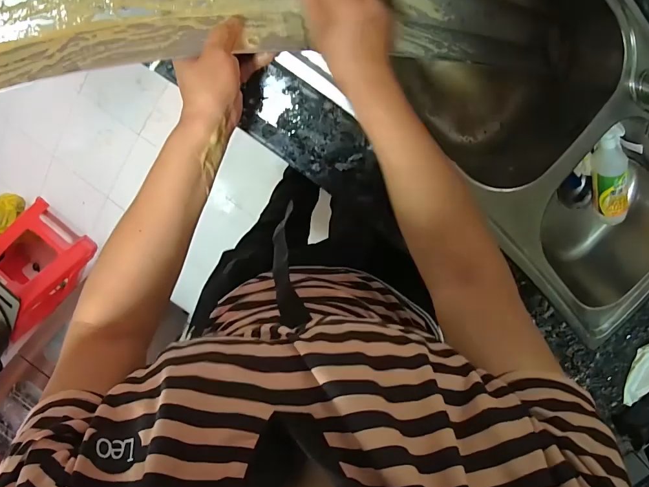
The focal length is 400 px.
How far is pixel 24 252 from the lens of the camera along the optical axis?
4.858ft

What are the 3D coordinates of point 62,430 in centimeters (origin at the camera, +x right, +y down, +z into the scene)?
(-15.8, 11.6, 18.4)

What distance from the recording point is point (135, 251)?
1.017ft

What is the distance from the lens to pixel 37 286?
1.161 metres

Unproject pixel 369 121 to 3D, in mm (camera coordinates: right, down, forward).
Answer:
(45, -119, 373)

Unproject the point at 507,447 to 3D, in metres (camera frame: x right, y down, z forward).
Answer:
(0.096, 0.102, 0.167)

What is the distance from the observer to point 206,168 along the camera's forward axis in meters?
0.348

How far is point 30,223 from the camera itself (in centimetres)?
128.0

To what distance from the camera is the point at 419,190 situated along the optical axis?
1.187 ft

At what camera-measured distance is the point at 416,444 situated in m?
0.175

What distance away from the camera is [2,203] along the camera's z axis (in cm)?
133.0

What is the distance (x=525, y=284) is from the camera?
529mm
